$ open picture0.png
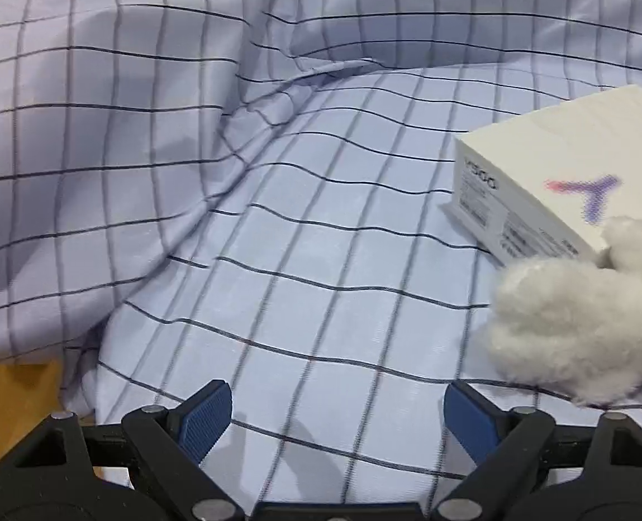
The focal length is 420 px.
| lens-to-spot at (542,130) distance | 7.3 inches |
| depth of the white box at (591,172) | 6.2 inches |
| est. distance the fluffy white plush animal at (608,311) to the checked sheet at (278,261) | 6.5 inches |
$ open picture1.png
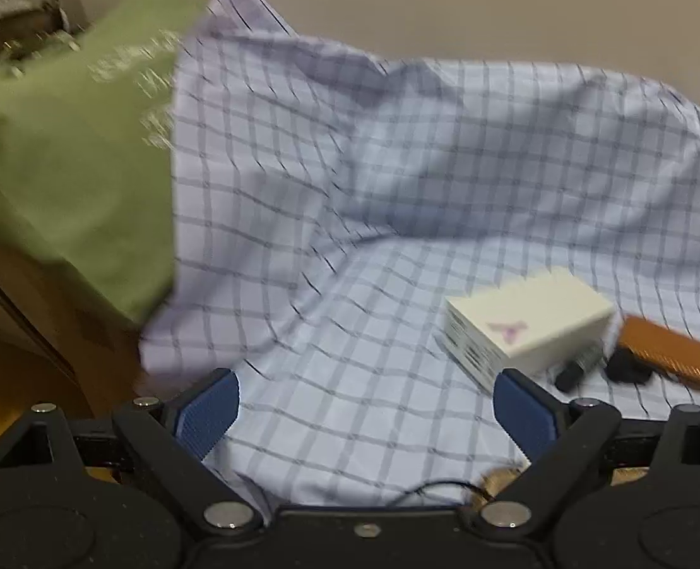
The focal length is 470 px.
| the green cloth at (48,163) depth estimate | 12.5 inches |
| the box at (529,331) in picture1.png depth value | 16.3 inches |
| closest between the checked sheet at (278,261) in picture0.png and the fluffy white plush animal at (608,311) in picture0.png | the fluffy white plush animal |
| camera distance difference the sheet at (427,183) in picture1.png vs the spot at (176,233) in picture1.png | 8.9 inches |
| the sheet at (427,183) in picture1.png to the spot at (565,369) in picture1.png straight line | 12.0 inches |
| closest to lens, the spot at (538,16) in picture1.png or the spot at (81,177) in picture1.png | the spot at (81,177) in picture1.png |
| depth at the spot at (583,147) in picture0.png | 6.7 inches |
